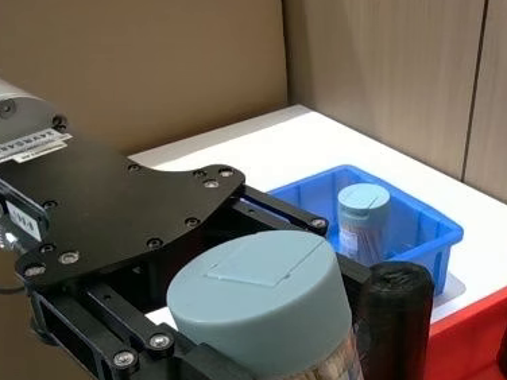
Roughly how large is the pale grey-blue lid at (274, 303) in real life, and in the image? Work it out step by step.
Real size: about 4.4 cm
Endpoints: (178, 329), (342, 286)
Size in pixels = sqrt((342 - 178)^2 + (329 - 286)^2) = 170 px
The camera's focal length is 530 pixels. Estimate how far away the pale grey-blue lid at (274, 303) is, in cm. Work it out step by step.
Depth = focal length * real size / size in pixels = 530 * 4.4 / 170 = 13.7 cm
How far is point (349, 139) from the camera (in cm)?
81.2
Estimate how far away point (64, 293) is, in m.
0.15
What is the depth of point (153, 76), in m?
0.81
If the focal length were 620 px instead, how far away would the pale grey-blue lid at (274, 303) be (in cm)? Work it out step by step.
Depth = focal length * real size / size in pixels = 620 * 4.4 / 170 = 16.0 cm
